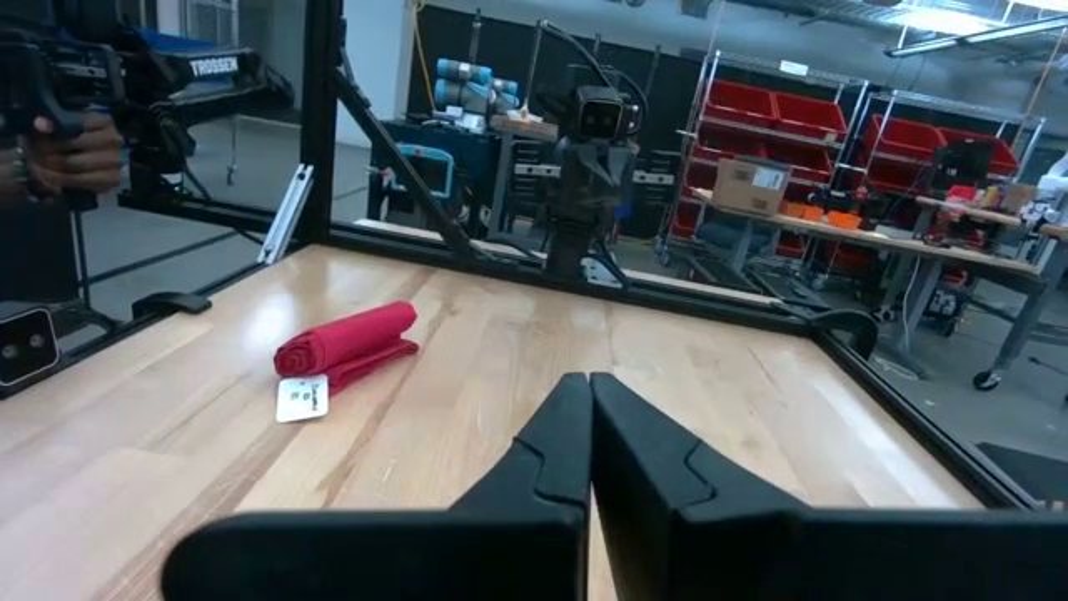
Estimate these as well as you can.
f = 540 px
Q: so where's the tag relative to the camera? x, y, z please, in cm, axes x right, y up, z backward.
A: (-16.3, -6.7, -37.5)
